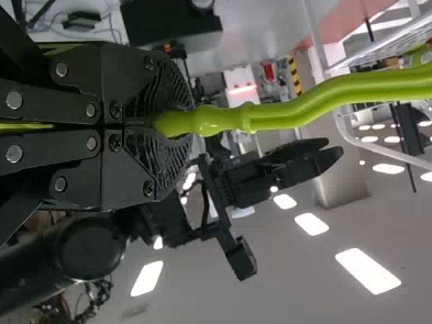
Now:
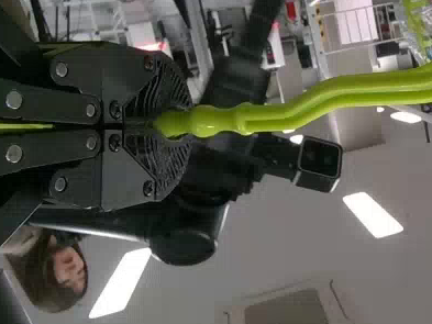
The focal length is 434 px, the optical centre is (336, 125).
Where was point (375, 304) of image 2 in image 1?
out of view
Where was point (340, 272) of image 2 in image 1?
out of view
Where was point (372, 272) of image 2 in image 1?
out of view
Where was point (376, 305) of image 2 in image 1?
out of view
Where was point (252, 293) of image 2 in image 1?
out of view
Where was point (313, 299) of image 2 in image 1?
out of view
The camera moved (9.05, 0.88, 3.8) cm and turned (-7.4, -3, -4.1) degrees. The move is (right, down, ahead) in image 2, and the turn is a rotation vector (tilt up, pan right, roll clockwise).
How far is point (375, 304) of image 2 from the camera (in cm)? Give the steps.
In image 1: out of view, so can't triangulate
Estimated depth ≈ 294.1 cm
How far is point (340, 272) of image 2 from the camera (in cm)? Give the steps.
In image 1: out of view, so can't triangulate
Estimated depth ≈ 337.7 cm
